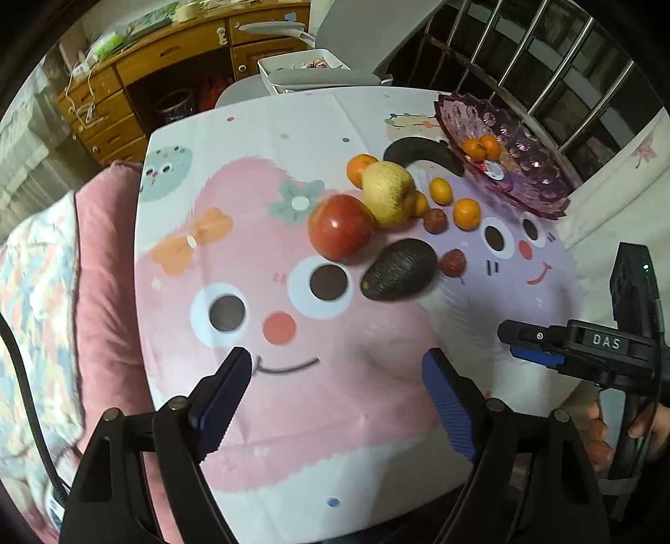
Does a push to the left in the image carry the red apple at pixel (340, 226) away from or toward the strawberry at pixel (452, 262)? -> away from
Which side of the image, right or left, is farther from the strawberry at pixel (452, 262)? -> left
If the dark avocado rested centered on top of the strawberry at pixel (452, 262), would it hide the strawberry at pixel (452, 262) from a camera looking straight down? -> yes
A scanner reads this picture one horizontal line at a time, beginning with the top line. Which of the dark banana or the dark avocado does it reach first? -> the dark banana
